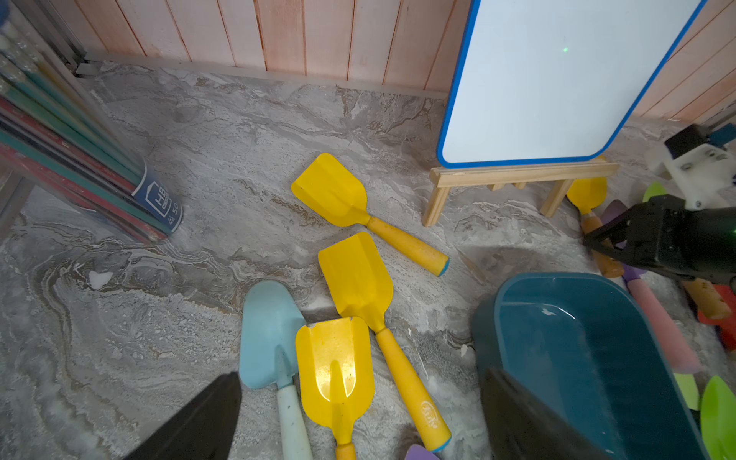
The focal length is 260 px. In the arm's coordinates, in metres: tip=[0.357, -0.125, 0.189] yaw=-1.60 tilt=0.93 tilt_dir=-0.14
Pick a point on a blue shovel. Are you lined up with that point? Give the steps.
Blue shovel: pixel (272, 315)
Going straight down, the gripper lands at: (337, 374)
Gap right in the image ≈ -0.066 m
Gap up in the image ≈ 0.050 m
Image right, in the arm's axes = (cos(yaw), sin(yaw)) = (cos(-1.60), sin(-1.60)) = (-0.029, -1.000)
Image up, in the arm's axes = (-sin(yaw), cos(yaw)) = (1.000, -0.029)
Move = gap right · image right + gap up · image up = -0.066 · (-0.029, -1.000) + 0.050 · (1.000, -0.029) = (0.052, 0.065) m
Goal = tip + move = (0.357, -0.125) + (0.052, 0.065) = (0.409, -0.060) m
Distance to move = √(0.052² + 0.065²) = 0.083 m
Lined up (within 0.02 m)? 0.083 ≥ 0.02, so no
